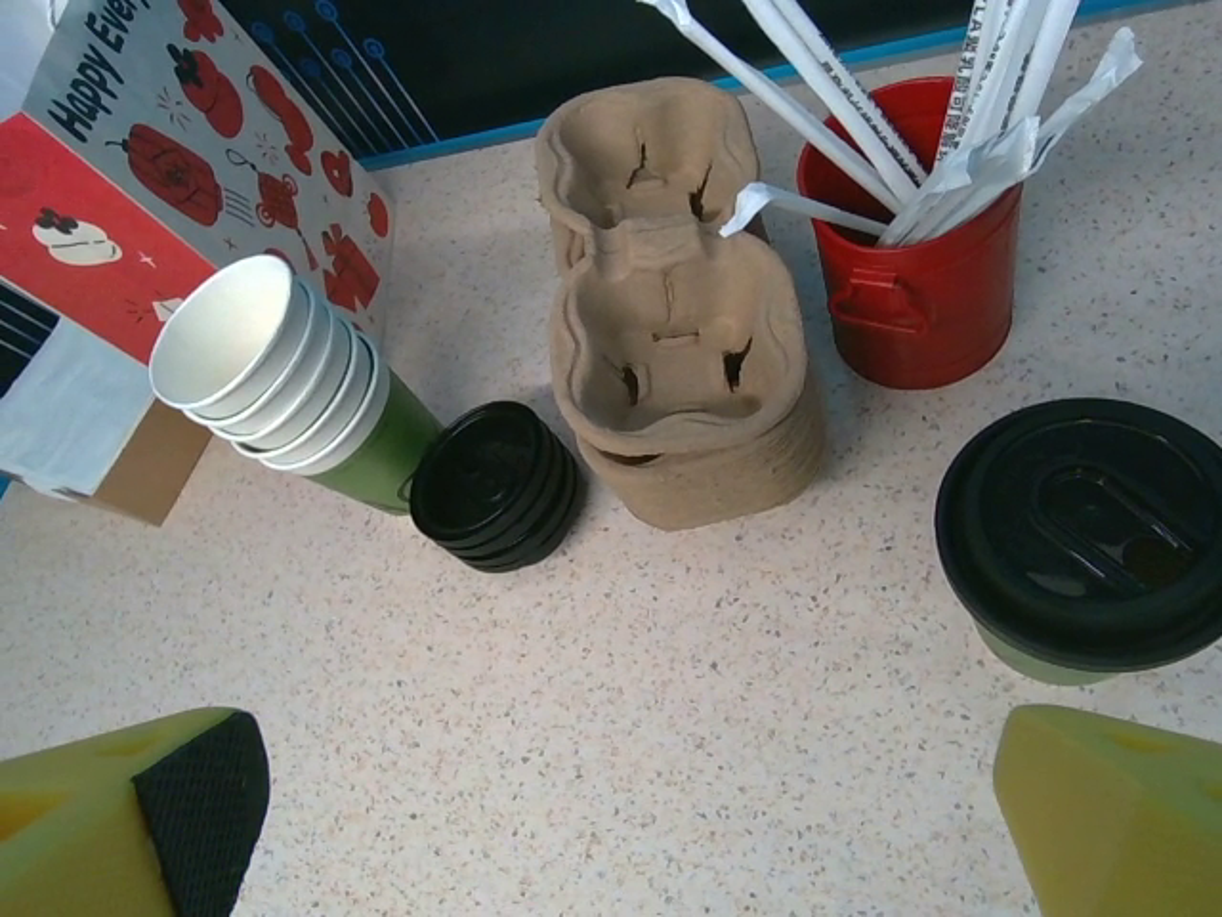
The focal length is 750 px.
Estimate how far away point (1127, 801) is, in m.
0.070
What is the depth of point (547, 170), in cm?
36.6
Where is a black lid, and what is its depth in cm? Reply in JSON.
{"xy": [1079, 511], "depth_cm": 22.7}
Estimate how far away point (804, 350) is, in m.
0.303
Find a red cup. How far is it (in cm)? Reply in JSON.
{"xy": [923, 310], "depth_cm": 32.8}
